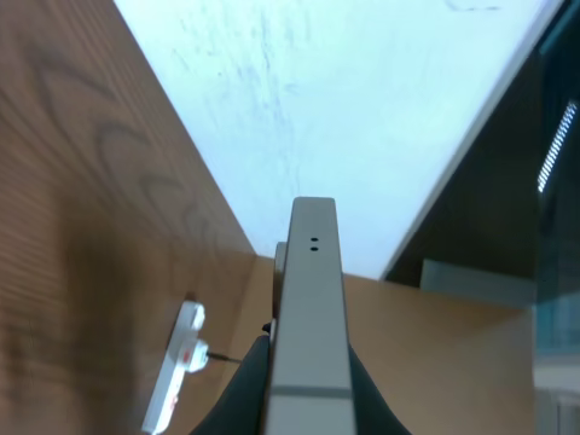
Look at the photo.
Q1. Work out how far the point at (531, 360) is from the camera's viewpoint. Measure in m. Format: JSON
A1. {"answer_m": 0.942}

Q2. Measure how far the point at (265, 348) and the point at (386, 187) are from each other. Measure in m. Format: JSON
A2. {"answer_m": 0.527}

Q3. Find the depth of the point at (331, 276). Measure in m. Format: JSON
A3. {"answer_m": 0.092}

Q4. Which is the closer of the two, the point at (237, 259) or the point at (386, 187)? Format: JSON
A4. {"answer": "point at (386, 187)"}

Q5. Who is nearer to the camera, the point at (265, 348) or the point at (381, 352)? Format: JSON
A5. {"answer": "point at (265, 348)"}

